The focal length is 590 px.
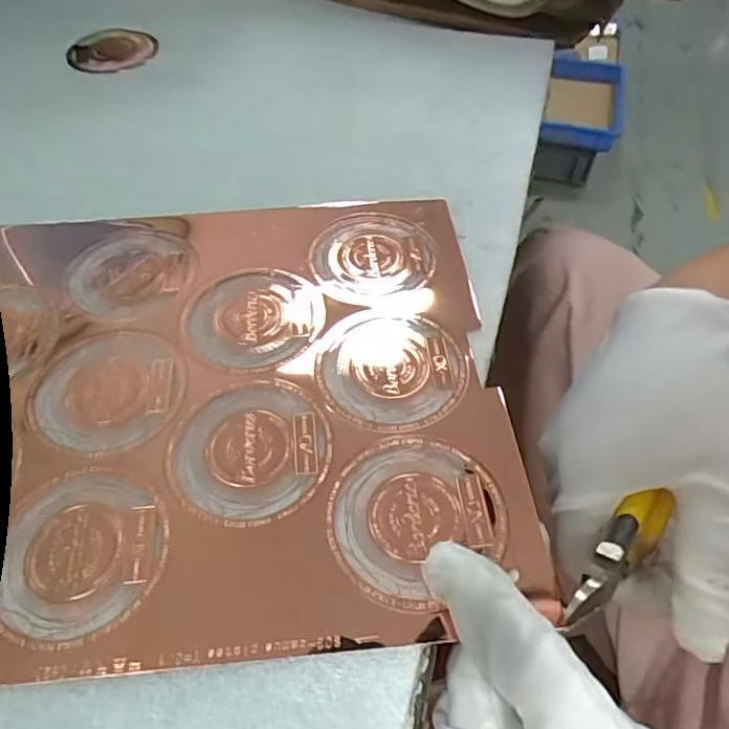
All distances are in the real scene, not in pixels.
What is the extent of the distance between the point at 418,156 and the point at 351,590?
236 mm

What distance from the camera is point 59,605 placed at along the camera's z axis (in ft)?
0.607

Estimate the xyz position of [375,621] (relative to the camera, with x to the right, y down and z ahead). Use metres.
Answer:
(0.003, 0.080, 0.182)

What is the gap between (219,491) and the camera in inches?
8.18

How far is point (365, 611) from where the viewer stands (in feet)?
0.605

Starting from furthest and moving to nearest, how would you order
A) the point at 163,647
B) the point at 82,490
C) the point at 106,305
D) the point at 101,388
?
the point at 106,305 → the point at 101,388 → the point at 82,490 → the point at 163,647

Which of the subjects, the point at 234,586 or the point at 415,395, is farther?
the point at 415,395

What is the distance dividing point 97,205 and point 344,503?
0.335 meters

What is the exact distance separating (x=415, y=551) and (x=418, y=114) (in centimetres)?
25.4

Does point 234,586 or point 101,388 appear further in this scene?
point 101,388

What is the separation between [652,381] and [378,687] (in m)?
0.139

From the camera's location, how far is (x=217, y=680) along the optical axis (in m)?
0.173

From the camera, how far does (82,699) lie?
0.557 feet

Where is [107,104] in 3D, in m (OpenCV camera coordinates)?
(-0.172, -0.174, 0.395)

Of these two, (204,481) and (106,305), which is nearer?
(204,481)

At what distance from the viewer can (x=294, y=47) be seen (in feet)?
1.245

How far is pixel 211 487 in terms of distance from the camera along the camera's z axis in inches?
8.21

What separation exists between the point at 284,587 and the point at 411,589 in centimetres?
4.0

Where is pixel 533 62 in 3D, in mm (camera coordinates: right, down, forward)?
(105, -188, 368)

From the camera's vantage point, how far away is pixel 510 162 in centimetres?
32.2

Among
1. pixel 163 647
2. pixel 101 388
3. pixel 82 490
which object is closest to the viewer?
pixel 163 647

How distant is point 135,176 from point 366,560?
340 millimetres

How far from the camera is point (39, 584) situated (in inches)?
7.42
